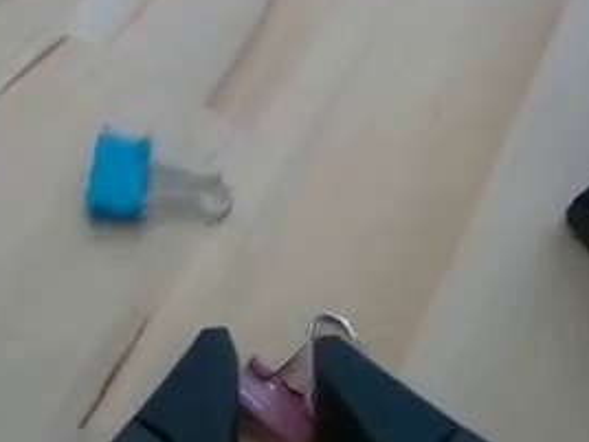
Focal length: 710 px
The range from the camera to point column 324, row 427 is 89 mm.
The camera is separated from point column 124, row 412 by 92 mm.
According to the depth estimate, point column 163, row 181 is 108 mm from the camera.
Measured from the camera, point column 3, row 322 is 94 mm away.
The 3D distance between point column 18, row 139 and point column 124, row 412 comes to 45 mm.
